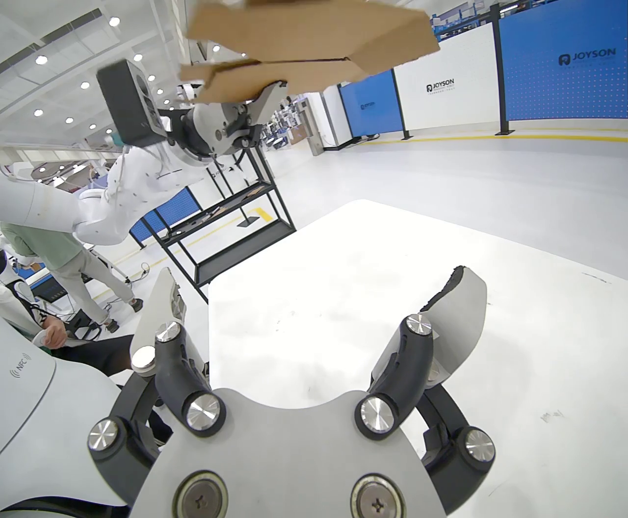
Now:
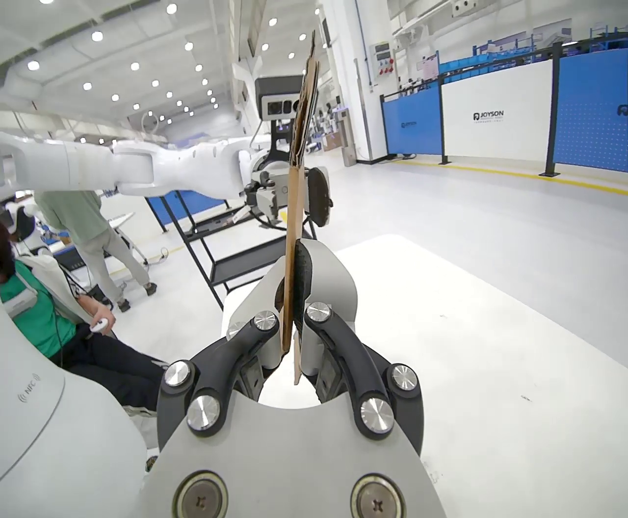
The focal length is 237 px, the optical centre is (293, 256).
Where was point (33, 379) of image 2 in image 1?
[23, 358]
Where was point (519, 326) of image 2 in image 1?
[473, 250]
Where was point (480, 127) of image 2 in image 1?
[434, 98]
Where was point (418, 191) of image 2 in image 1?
[387, 168]
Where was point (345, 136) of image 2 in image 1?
[309, 126]
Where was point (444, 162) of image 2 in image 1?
[406, 137]
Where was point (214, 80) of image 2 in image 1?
[169, 88]
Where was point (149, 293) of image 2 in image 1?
[136, 309]
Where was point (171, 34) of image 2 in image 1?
[117, 48]
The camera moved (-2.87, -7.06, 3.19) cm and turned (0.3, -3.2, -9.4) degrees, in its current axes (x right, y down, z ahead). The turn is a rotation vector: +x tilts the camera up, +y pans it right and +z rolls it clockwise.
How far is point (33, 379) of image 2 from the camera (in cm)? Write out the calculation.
Match in image 1: (23, 358)
Lens distortion: too large to triangulate
Estimated depth ≈ 26.7 cm
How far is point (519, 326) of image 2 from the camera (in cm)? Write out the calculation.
Match in image 1: (473, 250)
Lens distortion: too large to triangulate
Estimated depth ≈ 36.2 cm
